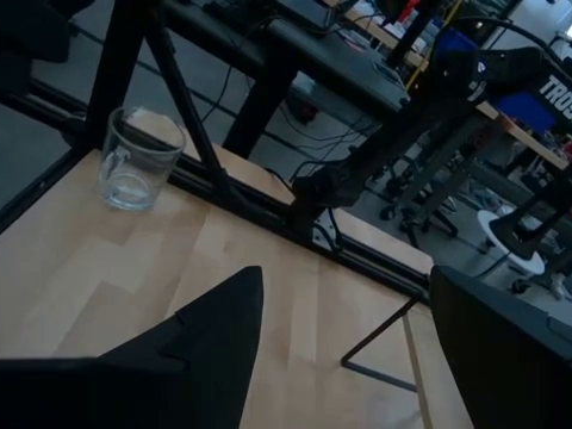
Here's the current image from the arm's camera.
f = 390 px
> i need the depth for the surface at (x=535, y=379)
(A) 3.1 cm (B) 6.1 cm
B
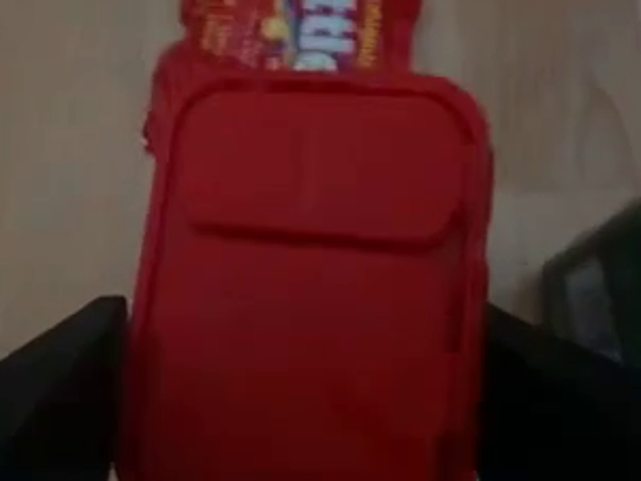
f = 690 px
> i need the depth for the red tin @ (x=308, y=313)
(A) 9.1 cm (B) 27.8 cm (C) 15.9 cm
A
